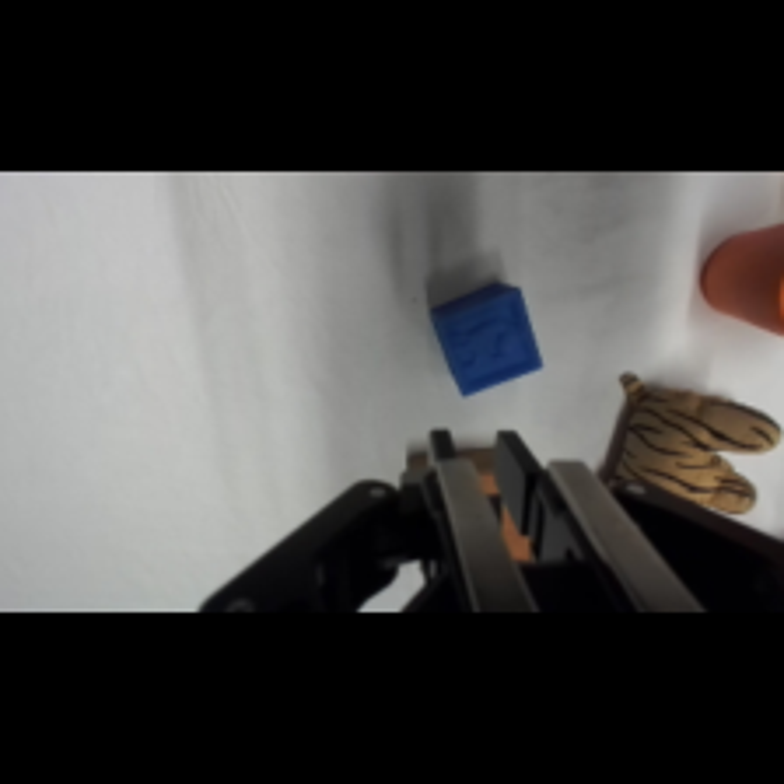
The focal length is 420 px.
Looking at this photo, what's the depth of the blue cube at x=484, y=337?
I'd say 264 millimetres.
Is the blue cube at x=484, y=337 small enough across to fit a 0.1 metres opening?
Yes
